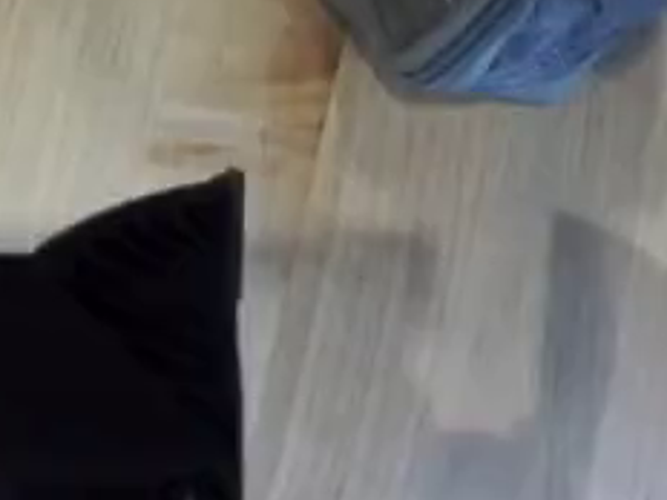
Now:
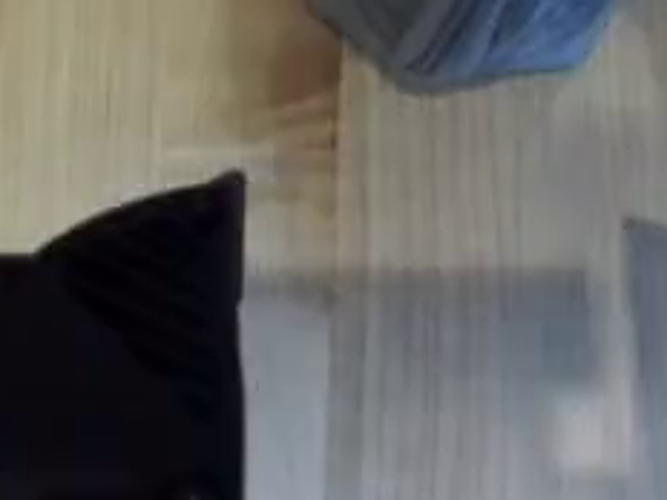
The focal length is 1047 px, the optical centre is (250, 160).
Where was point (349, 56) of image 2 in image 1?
[349, 51]
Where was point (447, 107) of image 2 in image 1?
[429, 117]
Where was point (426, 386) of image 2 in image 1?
[360, 364]
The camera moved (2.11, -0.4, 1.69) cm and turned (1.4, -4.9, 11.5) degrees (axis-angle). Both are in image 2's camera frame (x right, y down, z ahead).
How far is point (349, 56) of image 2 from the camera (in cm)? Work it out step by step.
In image 1: (349, 51)
Lens distortion: small
Without the rotation = (349, 51) rotated by (-1.4, 4.9, -11.5) degrees = (418, 49)
Disparity in x = 418 − 349 = 69 px
Pixels from centre = 418 − 250 = 168 px
Depth = (focal length × move right − pixels from centre × move ahead) / disparity = (1047 × 2.11 − 168 × 1.69) / 69 = (2209.17 − 283.92) / 69 = 1925.25 / 69 = 27.9 cm
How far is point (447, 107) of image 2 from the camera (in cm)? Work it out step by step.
In image 1: (429, 117)
Lens distortion: small
Without the rotation = (429, 117) rotated by (-1.4, 4.9, -11.5) degrees = (512, 97)
Disparity in x = 512 − 447 = 65 px
Pixels from centre = 512 − 250 = 262 px
Depth = (focal length × move right − pixels from centre × move ahead) / disparity = (1047 × 2.11 − 262 × 1.69) / 65 = (2209.17 − 442.78) / 65 = 1766.39 / 65 = 27.2 cm
